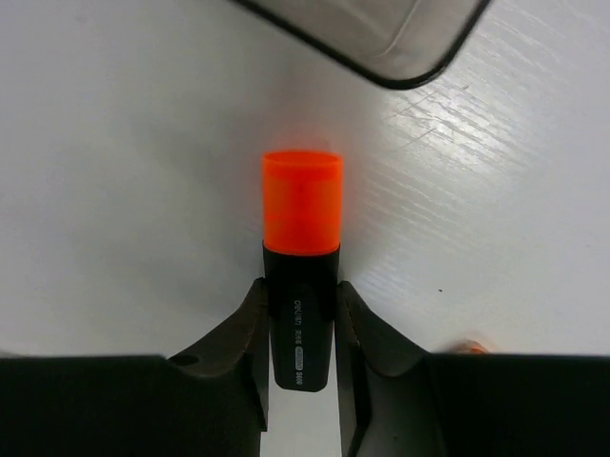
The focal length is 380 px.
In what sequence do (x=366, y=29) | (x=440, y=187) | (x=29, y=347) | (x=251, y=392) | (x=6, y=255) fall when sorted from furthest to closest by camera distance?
(x=29, y=347)
(x=6, y=255)
(x=440, y=187)
(x=366, y=29)
(x=251, y=392)

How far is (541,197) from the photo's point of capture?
132mm

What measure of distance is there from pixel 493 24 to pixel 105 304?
7.06 inches

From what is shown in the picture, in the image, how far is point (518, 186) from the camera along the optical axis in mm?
130

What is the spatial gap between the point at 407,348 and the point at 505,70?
91 mm

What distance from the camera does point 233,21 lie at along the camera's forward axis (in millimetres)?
111

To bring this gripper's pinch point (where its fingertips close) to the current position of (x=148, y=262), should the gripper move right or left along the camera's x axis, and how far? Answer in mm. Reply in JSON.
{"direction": "left", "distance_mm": 64}

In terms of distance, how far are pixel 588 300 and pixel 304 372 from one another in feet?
0.390

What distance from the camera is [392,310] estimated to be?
158 millimetres

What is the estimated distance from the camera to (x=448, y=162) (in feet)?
0.418

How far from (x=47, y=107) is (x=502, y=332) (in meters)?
0.195

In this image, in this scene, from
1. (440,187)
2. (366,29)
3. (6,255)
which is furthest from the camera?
(6,255)

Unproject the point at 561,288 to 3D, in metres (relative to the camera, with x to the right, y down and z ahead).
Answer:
(0.100, 0.022, 0.149)

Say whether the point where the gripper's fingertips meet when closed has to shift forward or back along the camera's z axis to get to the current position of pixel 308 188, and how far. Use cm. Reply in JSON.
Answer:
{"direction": "back", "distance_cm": 3.5}

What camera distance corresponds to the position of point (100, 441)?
3.0cm

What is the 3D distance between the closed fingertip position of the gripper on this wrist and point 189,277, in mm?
48

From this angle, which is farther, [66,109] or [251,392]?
[66,109]

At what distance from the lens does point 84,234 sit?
0.148 metres

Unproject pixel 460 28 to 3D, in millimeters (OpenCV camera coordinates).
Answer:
(44, -60, 109)

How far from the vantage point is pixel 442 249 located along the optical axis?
143mm

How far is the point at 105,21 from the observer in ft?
0.369

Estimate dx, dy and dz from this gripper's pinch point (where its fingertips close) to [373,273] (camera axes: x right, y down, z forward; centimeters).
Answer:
(2.7, -0.5, 0.1)

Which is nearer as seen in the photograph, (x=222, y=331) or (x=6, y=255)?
(x=222, y=331)

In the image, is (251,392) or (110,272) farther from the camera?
(110,272)

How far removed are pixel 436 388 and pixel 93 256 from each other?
0.152 meters

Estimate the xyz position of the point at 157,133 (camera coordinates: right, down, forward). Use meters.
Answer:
(-0.053, -0.034, 0.128)

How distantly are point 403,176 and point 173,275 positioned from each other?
0.326 feet
